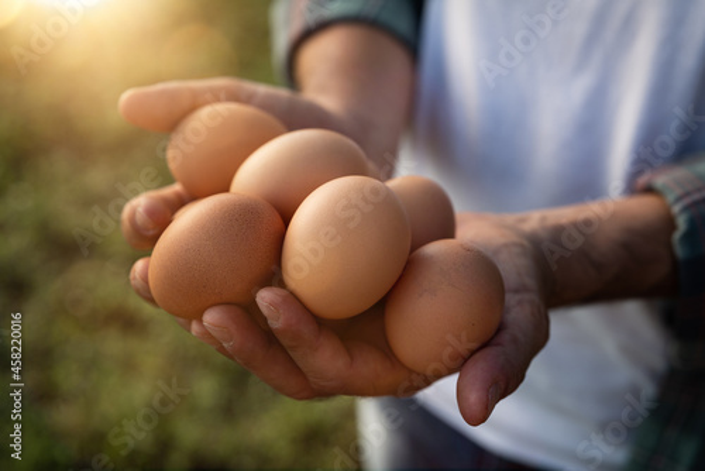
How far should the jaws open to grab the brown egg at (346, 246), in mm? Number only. 43
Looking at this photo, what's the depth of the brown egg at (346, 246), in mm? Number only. 348
